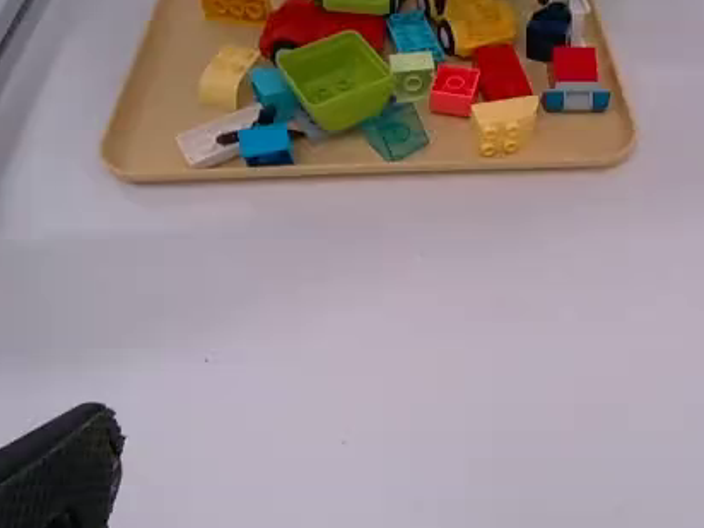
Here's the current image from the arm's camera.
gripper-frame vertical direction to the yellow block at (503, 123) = down
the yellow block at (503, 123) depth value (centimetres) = 45.6
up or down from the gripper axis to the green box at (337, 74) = down
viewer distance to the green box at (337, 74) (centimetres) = 49.4
